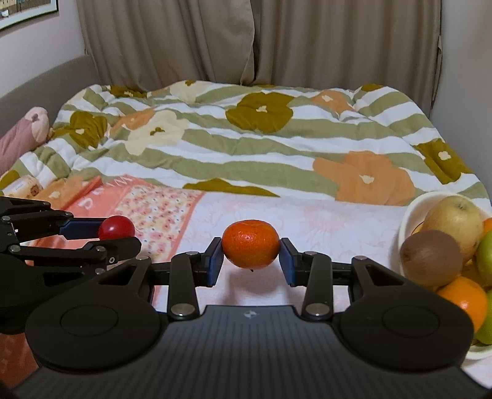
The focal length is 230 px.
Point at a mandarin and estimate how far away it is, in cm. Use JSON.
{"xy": [250, 243], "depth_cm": 12.7}
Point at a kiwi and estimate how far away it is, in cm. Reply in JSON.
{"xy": [430, 257], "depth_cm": 11.6}
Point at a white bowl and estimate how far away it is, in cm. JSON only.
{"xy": [410, 211], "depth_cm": 18.3}
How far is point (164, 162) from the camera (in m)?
0.654
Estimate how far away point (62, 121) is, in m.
0.802
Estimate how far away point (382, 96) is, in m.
0.802
